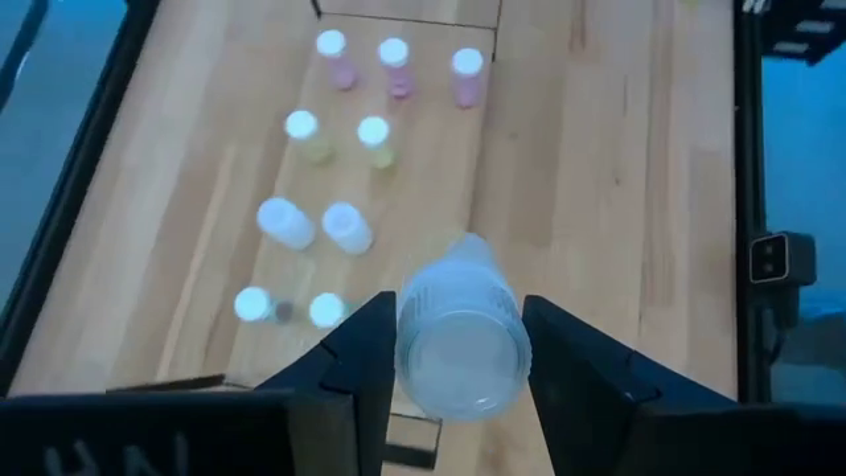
To get rid of the white bottle near column 283, row 220 with a single half-width crop, which side should I cut away, right or left? left
Is the horizontal gap from the white bottle near column 283, row 220 to the left edge bigger than half the image width? no
